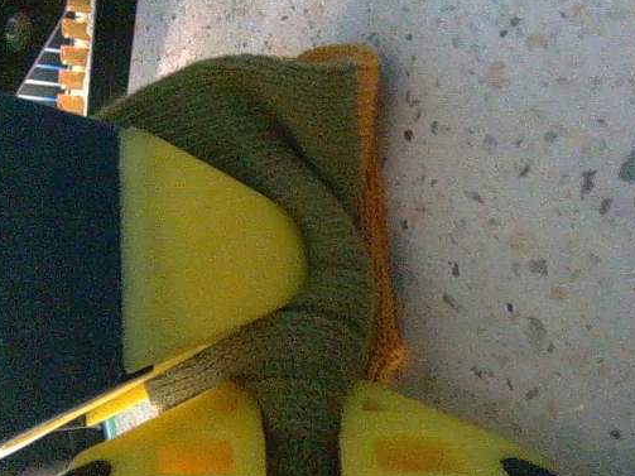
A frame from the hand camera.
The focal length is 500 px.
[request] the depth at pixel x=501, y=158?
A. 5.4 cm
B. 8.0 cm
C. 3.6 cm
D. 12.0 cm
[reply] B
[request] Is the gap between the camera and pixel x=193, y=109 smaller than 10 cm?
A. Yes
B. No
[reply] A
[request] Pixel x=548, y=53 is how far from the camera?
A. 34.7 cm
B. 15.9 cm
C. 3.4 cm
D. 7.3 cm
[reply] D
